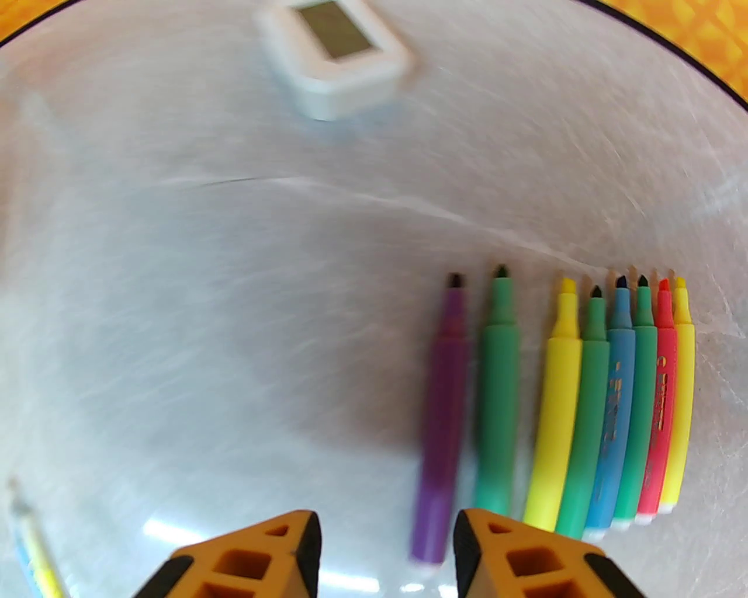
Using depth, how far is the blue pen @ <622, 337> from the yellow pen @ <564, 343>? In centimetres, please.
It comes to 3.0 centimetres.
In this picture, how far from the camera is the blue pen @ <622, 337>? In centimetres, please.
Roughly 14.5 centimetres from the viewpoint.
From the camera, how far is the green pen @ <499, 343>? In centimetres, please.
The green pen @ <499, 343> sits about 14.5 centimetres away.
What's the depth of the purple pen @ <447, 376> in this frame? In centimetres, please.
It's roughly 14.4 centimetres from the lens.
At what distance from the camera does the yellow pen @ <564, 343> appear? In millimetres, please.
145 millimetres.
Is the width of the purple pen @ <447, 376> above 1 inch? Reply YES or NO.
NO
